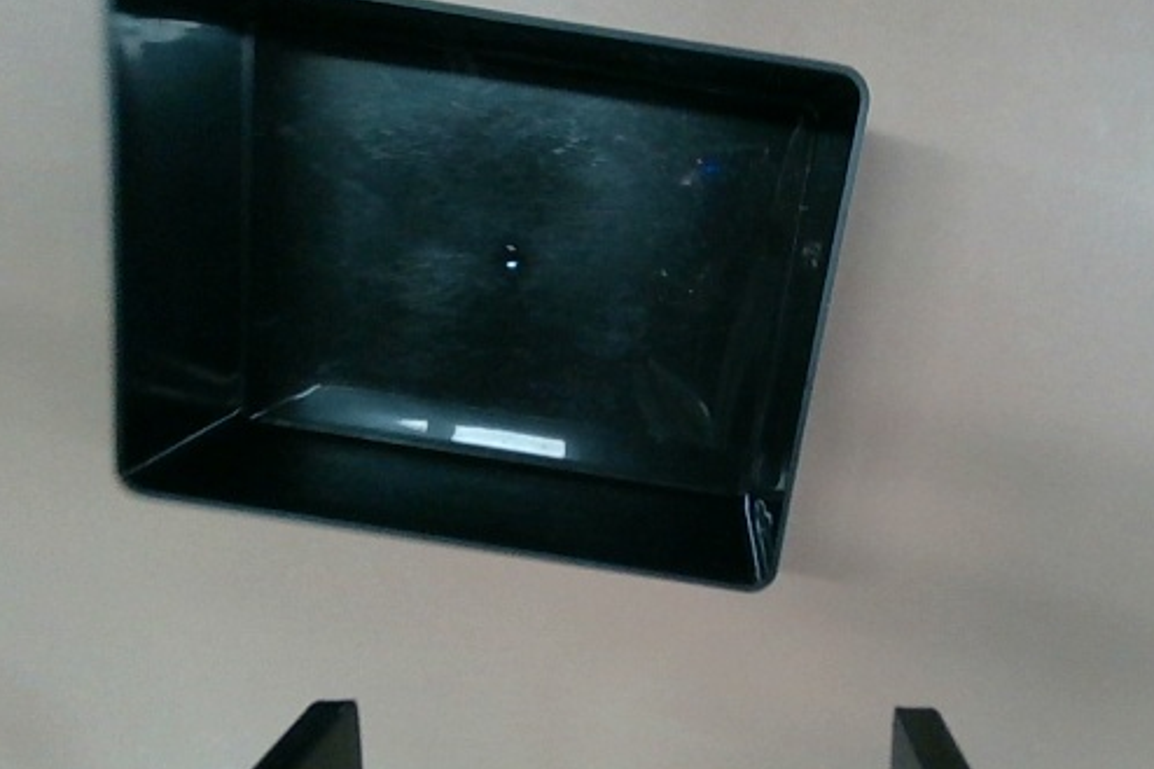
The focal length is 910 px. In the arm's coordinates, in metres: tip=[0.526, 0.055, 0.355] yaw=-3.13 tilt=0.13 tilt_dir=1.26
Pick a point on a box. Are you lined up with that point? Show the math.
Box: pixel (456, 496)
Where the gripper would land: (694, 358)
Gap right in the image ≈ -0.126 m
Gap up in the image ≈ -0.064 m
Image right, in the arm's axes = (cos(yaw), sin(yaw)) = (cos(-3.13), sin(-3.13)) = (-1.000, -0.012)
Image up, in the arm's axes = (-sin(yaw), cos(yaw)) = (0.012, -1.000)
Move = gap right × image right + gap up × image up = -0.126 × (-1.000, -0.012) + (-0.064) × (0.012, -1.000) = (0.125, 0.066) m
New position = tip + move = (0.526, 0.055) + (0.125, 0.066) = (0.651, 0.121) m
Distance to move = √(0.125² + 0.066²) = 0.141 m
Lined up (within 0.02 m)? 0.141 ≥ 0.02, so no
